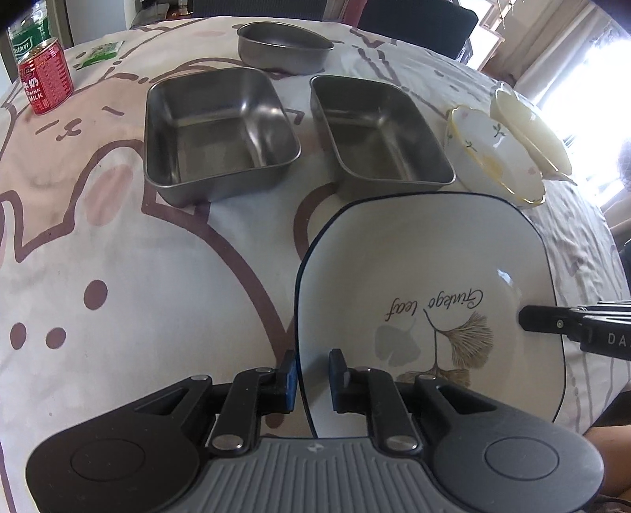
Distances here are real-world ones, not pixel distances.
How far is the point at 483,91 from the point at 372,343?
1.887 feet

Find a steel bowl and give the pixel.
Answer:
[284, 42]

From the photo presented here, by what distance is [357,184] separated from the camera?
0.20m

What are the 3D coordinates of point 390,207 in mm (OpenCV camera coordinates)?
(45, -48, 165)

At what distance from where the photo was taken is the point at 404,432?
61 mm

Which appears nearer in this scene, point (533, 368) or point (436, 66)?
point (533, 368)

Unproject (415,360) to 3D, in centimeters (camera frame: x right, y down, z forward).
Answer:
(6.7, 4.7, 18.2)

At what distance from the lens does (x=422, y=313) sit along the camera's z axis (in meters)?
0.18

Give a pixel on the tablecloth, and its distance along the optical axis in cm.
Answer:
(158, 284), 18.0 cm

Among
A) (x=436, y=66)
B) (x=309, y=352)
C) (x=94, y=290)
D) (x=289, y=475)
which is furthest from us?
(x=436, y=66)

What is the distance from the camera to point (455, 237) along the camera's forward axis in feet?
0.59

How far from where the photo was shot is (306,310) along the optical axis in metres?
0.15

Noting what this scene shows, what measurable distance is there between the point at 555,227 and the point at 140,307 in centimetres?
50.2

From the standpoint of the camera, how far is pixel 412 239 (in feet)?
0.57

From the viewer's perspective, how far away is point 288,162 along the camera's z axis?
17.9 centimetres

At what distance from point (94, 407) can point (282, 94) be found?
33.4cm

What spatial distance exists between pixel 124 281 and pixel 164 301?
1.41 inches

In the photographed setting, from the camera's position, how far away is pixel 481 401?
2.78 inches
